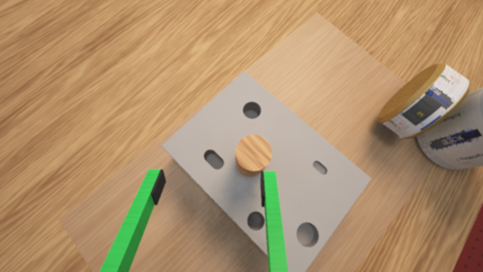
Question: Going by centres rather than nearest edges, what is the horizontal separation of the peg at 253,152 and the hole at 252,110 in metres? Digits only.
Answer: 0.052

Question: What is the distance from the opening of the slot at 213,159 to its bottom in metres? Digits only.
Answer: 0.022

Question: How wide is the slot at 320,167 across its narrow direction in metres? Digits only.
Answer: 0.008

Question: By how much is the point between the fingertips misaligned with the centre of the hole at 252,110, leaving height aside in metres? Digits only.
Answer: 0.079

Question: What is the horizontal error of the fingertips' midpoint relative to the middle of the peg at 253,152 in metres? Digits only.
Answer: 0.035

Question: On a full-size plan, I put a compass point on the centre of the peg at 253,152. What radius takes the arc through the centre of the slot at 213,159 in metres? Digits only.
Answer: 0.034

